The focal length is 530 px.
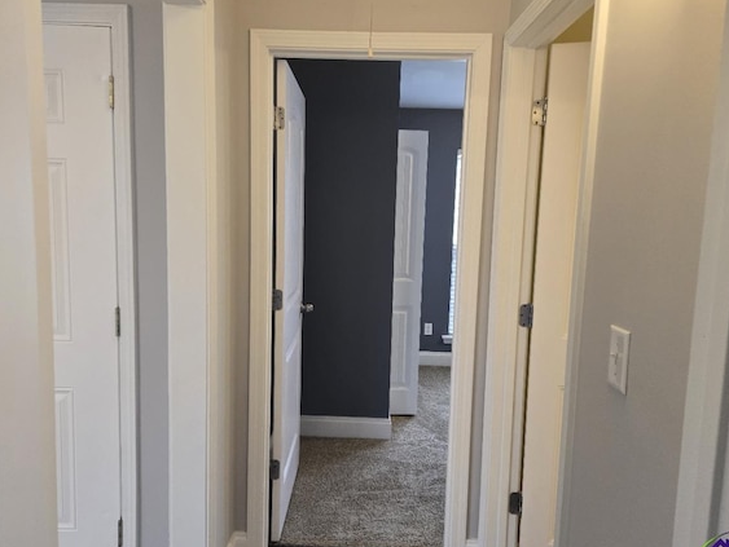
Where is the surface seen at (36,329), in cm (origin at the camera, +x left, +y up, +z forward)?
(44, -7, 69)

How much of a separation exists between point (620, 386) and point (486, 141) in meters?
1.21

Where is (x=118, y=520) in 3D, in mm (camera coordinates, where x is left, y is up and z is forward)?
(911, -915, 1913)

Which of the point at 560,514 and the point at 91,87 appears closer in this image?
the point at 560,514

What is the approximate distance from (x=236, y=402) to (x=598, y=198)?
60.2 inches

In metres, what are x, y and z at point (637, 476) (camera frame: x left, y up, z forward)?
(-0.50, -0.38, 0.99)

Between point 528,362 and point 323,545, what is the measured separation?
1.21 meters

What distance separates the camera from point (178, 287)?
5.51ft

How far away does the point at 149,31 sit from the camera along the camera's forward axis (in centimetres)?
177

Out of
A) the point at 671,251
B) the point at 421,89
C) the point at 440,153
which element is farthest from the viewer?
the point at 440,153

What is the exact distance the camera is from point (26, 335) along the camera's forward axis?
660 mm

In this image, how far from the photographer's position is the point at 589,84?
4.21ft

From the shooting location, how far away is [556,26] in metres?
1.69

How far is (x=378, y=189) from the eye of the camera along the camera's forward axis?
10.8 feet

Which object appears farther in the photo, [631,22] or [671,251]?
[631,22]

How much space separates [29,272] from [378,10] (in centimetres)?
171

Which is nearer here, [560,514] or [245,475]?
[560,514]

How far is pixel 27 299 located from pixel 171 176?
106 cm

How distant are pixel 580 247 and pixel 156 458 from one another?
5.28 feet

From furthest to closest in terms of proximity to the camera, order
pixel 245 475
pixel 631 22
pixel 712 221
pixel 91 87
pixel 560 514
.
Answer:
pixel 245 475 → pixel 91 87 → pixel 560 514 → pixel 631 22 → pixel 712 221

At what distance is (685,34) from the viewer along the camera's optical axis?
899 mm

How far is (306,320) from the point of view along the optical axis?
338 cm

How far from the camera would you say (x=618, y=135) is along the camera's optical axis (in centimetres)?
113
